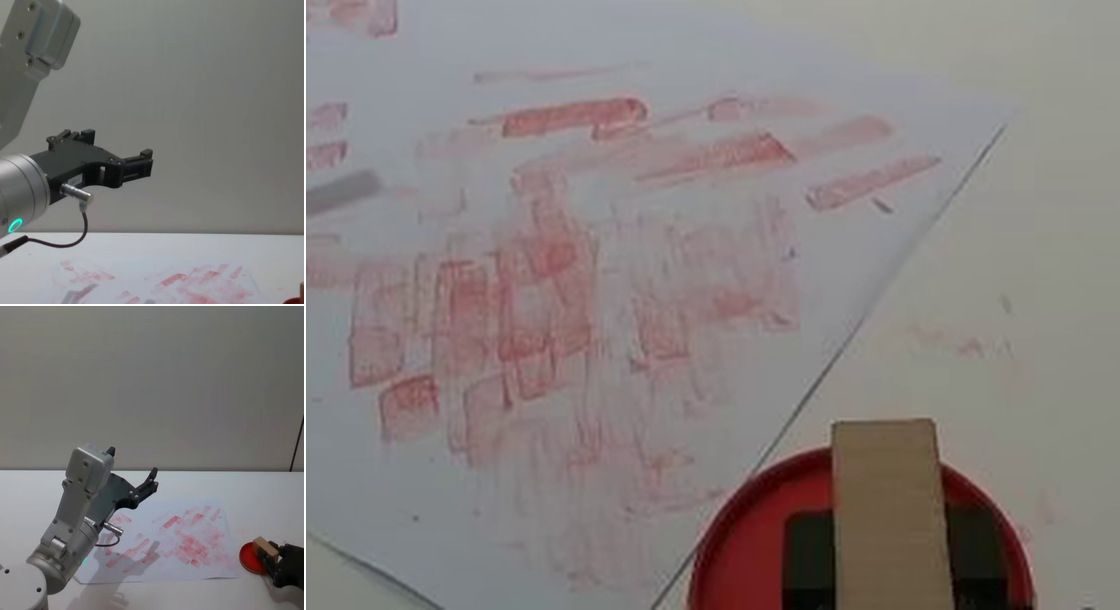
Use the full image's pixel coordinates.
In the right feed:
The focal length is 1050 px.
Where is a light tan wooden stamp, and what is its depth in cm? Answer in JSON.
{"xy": [891, 573], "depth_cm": 15.0}
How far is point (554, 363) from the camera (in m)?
0.250
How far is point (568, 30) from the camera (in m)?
0.345
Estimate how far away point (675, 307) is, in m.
0.264
